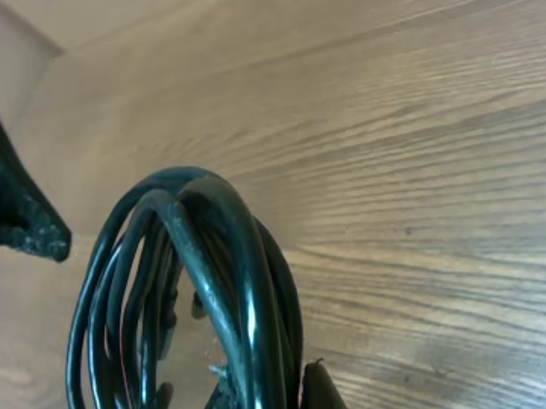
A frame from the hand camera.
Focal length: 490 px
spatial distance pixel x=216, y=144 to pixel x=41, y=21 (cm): 60.2
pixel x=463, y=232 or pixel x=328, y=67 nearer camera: pixel x=463, y=232
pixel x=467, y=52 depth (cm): 36.7
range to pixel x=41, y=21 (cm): 91.1
